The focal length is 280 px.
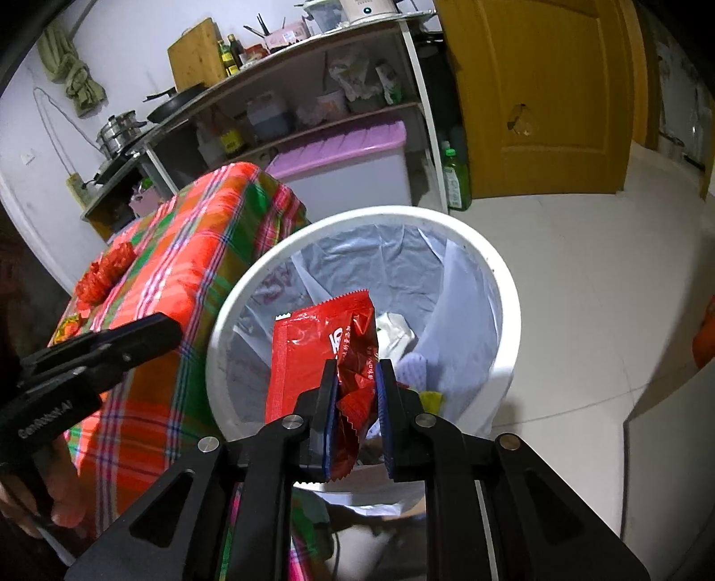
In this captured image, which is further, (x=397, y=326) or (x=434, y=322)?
(x=397, y=326)

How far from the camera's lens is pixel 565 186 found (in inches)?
32.03

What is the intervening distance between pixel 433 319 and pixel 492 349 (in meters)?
0.125

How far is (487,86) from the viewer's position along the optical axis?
0.604 m

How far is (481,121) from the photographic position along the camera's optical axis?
708 mm

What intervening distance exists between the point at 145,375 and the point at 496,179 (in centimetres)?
111.7

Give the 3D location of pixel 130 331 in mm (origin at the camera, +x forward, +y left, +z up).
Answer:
(108, 119, -17)

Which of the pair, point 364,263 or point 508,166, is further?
point 508,166

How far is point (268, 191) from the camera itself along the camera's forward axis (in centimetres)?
41.2

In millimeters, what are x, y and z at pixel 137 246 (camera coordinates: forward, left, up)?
(358, 378, 94)

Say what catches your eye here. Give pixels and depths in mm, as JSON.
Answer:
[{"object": "white trash bin", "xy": [505, 286], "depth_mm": 158}, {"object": "plaid-covered table", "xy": [188, 268], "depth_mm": 223}, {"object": "red snack wrapper", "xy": [322, 349], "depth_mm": 134}]

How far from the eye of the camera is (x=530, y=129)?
0.685 meters

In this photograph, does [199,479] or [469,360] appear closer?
[199,479]

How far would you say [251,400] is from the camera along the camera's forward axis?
21.2 centimetres

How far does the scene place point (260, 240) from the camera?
0.346 meters

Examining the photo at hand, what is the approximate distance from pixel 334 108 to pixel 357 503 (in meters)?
1.156

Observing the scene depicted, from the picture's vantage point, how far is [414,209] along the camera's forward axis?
24.0 centimetres

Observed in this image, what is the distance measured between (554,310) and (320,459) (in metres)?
0.778
